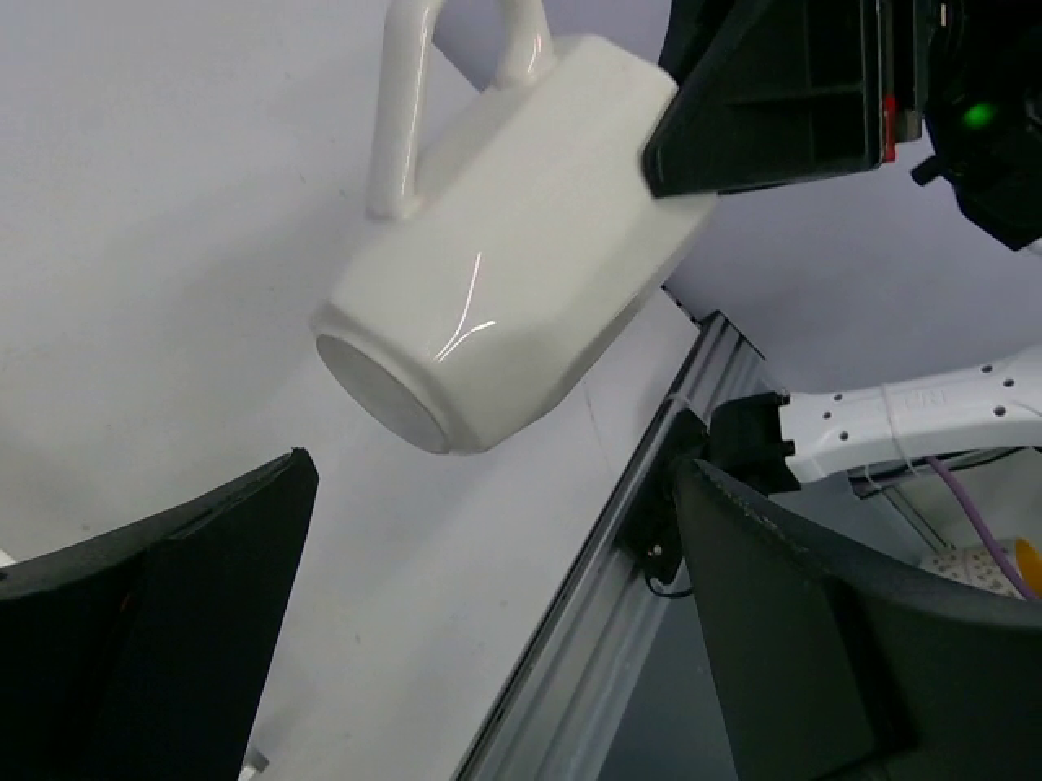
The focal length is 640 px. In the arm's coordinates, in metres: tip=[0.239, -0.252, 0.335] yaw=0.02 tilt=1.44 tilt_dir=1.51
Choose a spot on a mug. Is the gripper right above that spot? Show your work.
Mug: at (505, 277)
Spot straight below the gripper: (232, 649)
Gap right in the image ≈ -0.006 m (measured in the arm's xy plane; from this camera angle, the point appears right of the landing spot)
Gap up in the image ≈ 0.046 m
Image right, in the arm's axes = (cos(yaw), sin(yaw)) = (cos(0.02), sin(0.02)) = (1.000, 0.020)
Image up, in the arm's axes = (-sin(yaw), cos(yaw)) = (-0.020, 1.000)
Move = gap right × image right + gap up × image up = -0.006 × (1.000, 0.020) + 0.046 × (-0.020, 1.000) = (-0.007, 0.046) m
New position = tip + move = (0.239, -0.252) + (-0.007, 0.046) = (0.232, -0.206) m
Distance to move = √((-0.007)² + 0.046²) = 0.047 m
Lined up (within 0.02 m)? 0.047 ≥ 0.02, so no
